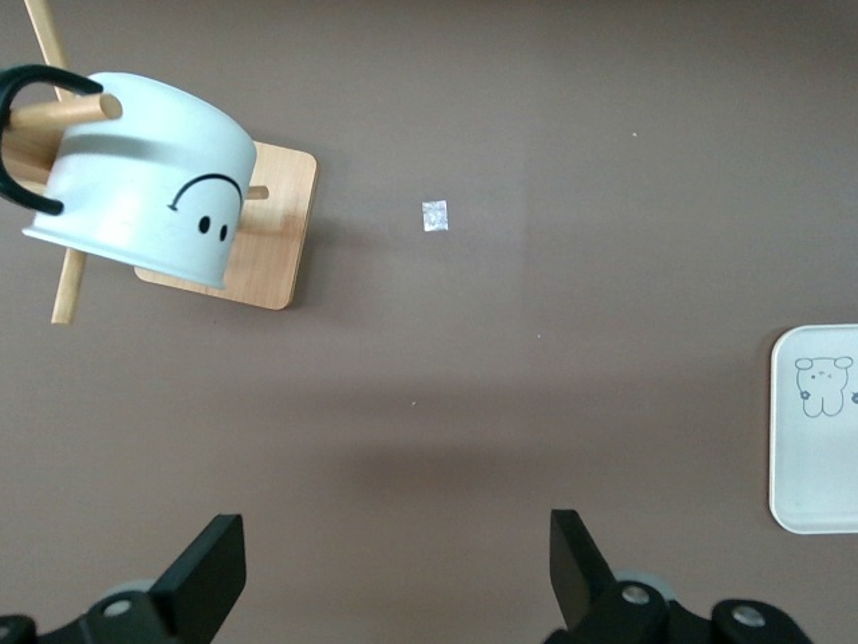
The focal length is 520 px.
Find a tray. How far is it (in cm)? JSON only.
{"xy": [817, 456], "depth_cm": 53.8}
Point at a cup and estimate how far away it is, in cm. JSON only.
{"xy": [140, 181], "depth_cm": 23.0}
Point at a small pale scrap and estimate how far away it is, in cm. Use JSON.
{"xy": [435, 218], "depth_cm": 52.4}
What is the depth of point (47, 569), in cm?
55.1
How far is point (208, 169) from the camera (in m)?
0.24
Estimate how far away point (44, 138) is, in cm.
23.0
